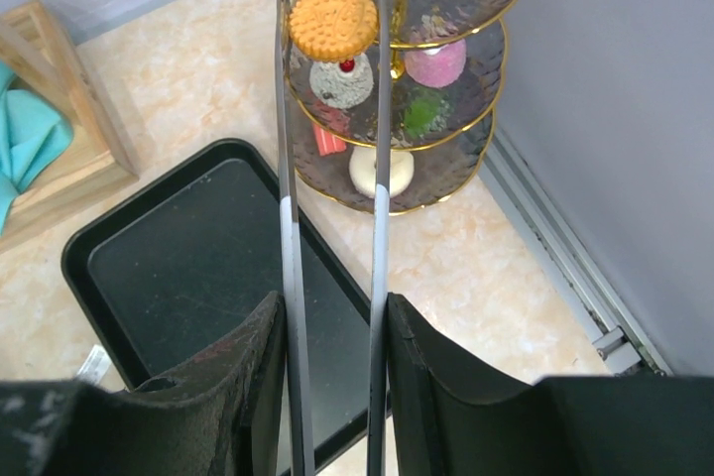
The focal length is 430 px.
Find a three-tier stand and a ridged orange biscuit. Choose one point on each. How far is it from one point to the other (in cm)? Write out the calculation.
Three-tier stand: pixel (441, 116), depth ~ 36.9 cm
Ridged orange biscuit: pixel (333, 25), depth ~ 18.0 cm
Gap across the image ~ 8.6 cm
Depth gap = 36.9 - 18.0 = 18.9 cm
Total distance = sqrt(gap across the image**2 + depth gap**2) = sqrt(8.6**2 + 18.9**2) = 20.8 cm
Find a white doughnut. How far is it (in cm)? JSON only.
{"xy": [363, 159], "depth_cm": 45.8}
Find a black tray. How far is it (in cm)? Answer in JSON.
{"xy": [170, 265], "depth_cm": 46.7}
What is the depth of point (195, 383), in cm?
7.2
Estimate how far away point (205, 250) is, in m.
0.471
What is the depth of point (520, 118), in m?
0.503
